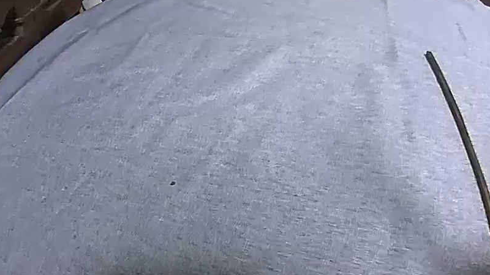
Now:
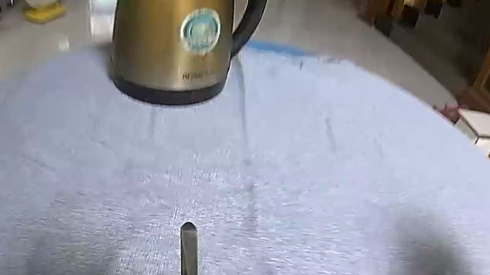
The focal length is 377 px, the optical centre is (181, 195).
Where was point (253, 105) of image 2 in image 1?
[393, 3]
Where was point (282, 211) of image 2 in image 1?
[419, 55]
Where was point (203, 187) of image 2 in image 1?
[351, 31]
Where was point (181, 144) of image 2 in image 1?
[333, 10]
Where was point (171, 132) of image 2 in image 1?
[324, 4]
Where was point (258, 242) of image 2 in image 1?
[398, 65]
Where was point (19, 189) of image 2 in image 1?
[193, 18]
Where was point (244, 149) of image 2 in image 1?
[385, 21]
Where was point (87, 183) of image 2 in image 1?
[253, 18]
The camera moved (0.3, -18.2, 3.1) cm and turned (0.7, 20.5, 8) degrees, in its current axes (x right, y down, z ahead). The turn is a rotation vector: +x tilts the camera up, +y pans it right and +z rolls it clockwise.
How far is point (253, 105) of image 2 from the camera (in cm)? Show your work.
Match in image 1: (393, 3)
Lens distortion: too large to triangulate
Depth by eye ≈ 46.8 cm
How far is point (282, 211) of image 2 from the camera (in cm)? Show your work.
Match in image 1: (419, 55)
Lens distortion: too large to triangulate
Depth by eye ≈ 35.0 cm
